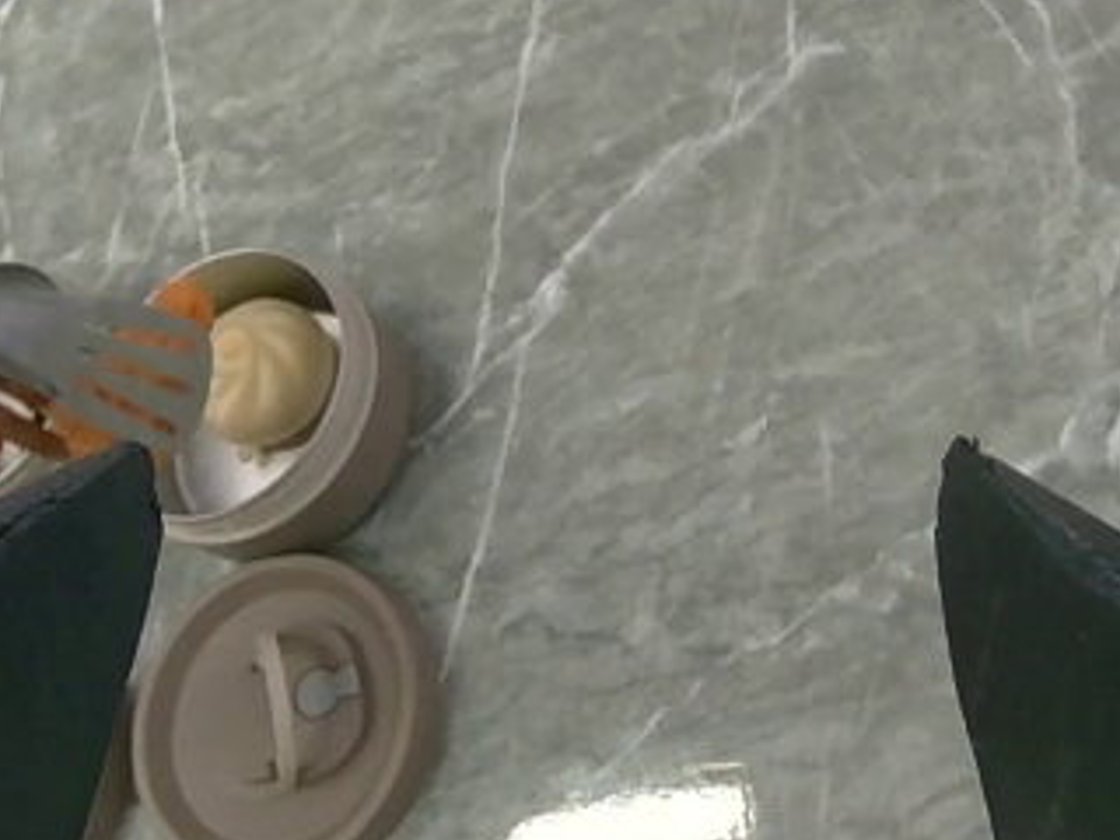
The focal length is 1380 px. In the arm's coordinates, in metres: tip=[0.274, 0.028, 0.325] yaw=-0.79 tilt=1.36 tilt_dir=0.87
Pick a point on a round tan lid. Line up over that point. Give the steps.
Round tan lid: at (285, 722)
Going straight down, the gripper lands at: (952, 814)
Offset right in the picture ≈ -0.210 m
Offset up in the picture ≈ 0.032 m
Picture right, in the arm's axes = (cos(yaw), sin(yaw)) = (cos(-0.79), sin(-0.79)) = (0.704, -0.710)
Picture up, in the arm's axes = (-sin(yaw), cos(yaw)) = (0.710, 0.704)
Move = offset right × picture right + offset up × picture up = -0.210 × (0.704, -0.710) + 0.032 × (0.710, 0.704) = (-0.125, 0.172) m
Target = tip + move = (0.274, 0.028) + (-0.125, 0.172) = (0.149, 0.200) m
Length of the move = √((-0.125)² + 0.172²) = 0.213 m
Lined up before the move (within 0.02 m)? 0.213 ≥ 0.02, so no
